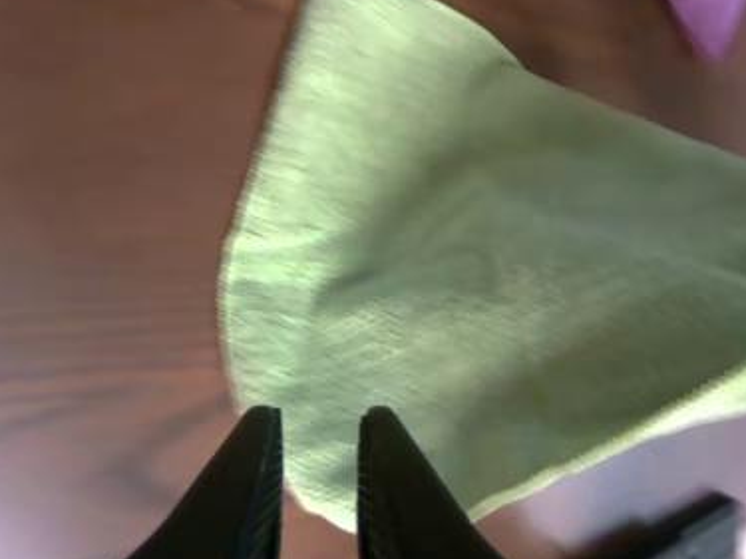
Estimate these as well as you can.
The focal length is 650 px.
Q1. Would the lime-green cloth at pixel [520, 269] remain out ahead of the end effector after it moves 10 centimetres forward?
A1. yes

Q2. Which side would I find the lime-green cloth on relative to my fingers, left or right?
A2. I'd say right.

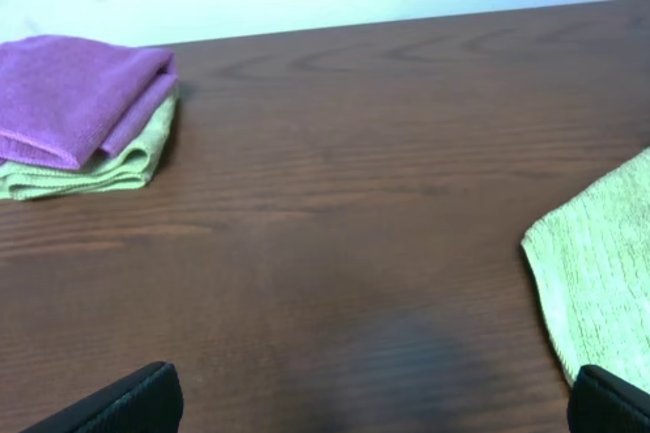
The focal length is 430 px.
Q3. Would the lime-green cloth at pixel [21, 182] remain out ahead of the end effector after it moves 10 centimetres forward?
A3. yes

Q4. Which side would I find the lime-green cloth at pixel [21, 182] on relative to my fingers, left or right?
A4. I'd say left.

